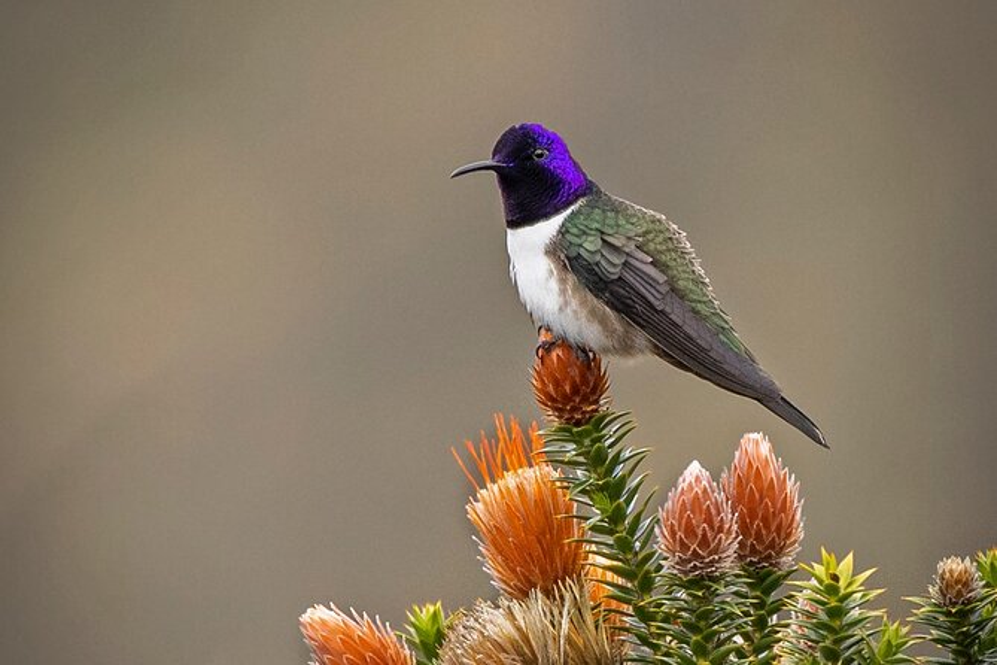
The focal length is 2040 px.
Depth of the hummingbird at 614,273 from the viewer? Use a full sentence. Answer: The distance from the camera to the hummingbird at 614,273 is 53.7 cm.
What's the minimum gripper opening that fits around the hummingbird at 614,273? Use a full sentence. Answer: The width of the hummingbird at 614,273 is 4.2 cm.
